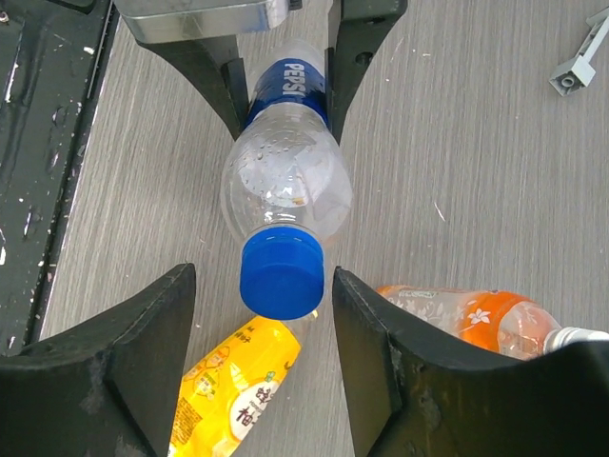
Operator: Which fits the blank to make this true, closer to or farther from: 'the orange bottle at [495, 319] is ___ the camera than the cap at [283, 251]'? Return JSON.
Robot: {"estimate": "farther from"}
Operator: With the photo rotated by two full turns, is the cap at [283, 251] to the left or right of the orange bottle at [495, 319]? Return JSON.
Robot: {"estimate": "left"}
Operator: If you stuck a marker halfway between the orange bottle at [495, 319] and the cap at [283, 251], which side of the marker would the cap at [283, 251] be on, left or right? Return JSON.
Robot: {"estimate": "left"}
